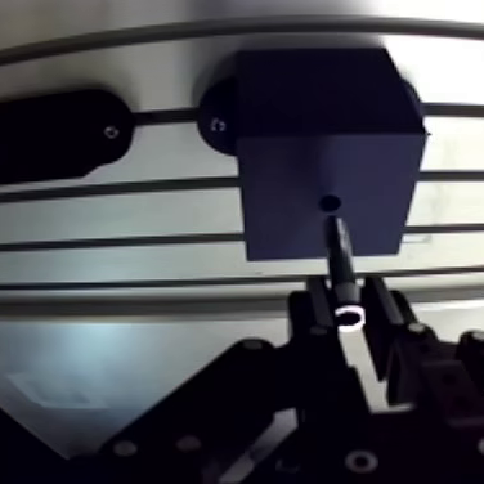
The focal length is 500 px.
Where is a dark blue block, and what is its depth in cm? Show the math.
Pixel: (331, 137)
Opposite edges: (237, 156), (422, 149)
Size in pixels = sqrt((422 - 237)**2 + (156 - 149)**2) = 185 px
Real size ~ 7.3 cm
Depth = focal length * real size / size in pixels = 500 * 7.3 / 185 = 19.7 cm
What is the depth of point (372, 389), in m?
0.50
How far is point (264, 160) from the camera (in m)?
0.19
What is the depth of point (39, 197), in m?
0.30
